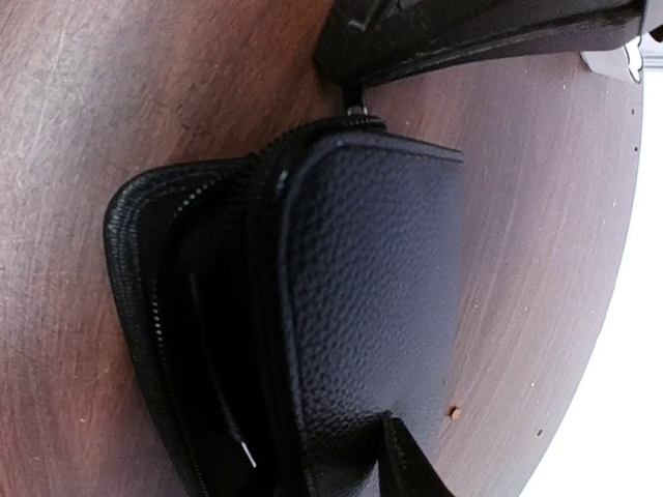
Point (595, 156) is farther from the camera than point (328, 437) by 0.192 m.
